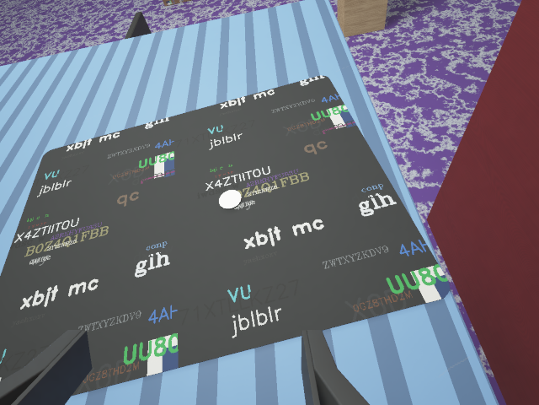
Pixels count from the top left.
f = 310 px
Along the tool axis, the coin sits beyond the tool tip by 176 millimeters.
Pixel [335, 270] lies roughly 137 millimeters from the fingertips.
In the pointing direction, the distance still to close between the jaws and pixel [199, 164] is 222 millimeters.
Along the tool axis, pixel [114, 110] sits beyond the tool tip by 328 millimeters.
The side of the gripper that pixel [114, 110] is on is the left.
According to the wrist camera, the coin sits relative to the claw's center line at 28 millimeters up.
